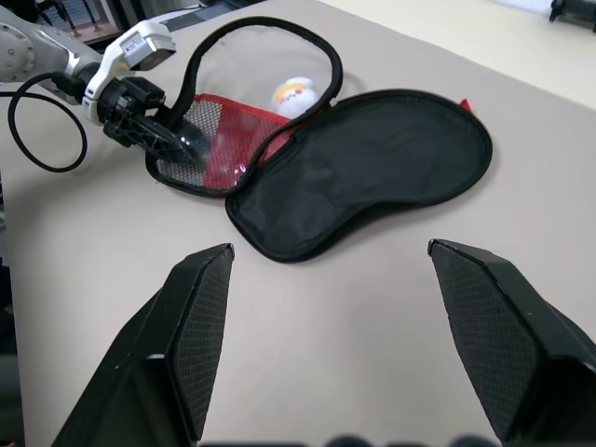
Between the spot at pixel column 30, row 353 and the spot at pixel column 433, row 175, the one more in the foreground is the spot at pixel column 30, row 353.
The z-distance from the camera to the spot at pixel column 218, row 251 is 3.6 inches.
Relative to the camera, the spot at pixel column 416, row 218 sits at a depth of 12.0 inches.
